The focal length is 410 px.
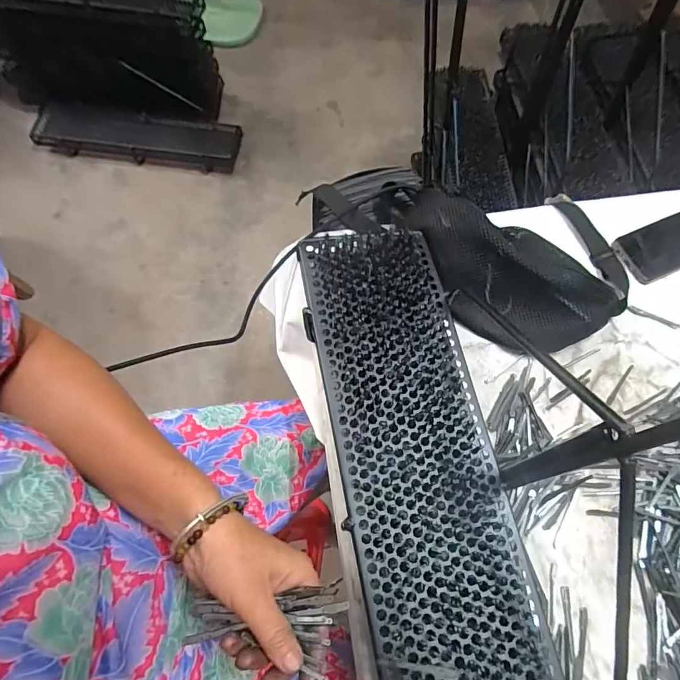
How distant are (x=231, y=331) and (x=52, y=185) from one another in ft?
2.28

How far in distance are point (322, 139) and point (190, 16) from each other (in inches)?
17.99

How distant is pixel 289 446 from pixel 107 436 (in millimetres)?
214

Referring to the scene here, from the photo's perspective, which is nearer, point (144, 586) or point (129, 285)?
point (144, 586)

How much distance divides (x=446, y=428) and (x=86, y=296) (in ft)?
3.86

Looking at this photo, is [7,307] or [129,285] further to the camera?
[129,285]

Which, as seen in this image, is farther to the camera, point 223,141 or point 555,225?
point 223,141

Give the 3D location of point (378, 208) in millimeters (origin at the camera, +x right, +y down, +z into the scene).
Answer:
(57, -166, 569)

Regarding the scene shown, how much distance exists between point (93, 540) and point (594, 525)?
44.9cm

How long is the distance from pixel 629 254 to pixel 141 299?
1158 millimetres

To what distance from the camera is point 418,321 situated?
1.375 ft

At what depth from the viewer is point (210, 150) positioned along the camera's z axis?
1.34 metres

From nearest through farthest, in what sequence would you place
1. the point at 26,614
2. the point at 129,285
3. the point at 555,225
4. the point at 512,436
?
the point at 26,614 → the point at 512,436 → the point at 555,225 → the point at 129,285

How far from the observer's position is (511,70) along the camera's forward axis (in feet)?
3.70

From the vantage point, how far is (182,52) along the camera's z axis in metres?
1.24

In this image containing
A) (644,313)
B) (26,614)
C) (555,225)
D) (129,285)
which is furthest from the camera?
(129,285)

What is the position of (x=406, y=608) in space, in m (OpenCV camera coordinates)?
(0.054, 0.216, 0.298)

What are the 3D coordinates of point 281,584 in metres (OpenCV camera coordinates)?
(-0.040, 0.176, 0.278)

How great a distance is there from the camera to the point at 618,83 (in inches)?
40.54

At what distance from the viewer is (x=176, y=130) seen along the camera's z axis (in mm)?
1368

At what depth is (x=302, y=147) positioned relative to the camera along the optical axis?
1.43 metres

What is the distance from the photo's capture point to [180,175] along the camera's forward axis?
4.548ft

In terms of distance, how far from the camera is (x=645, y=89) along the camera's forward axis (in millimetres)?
989
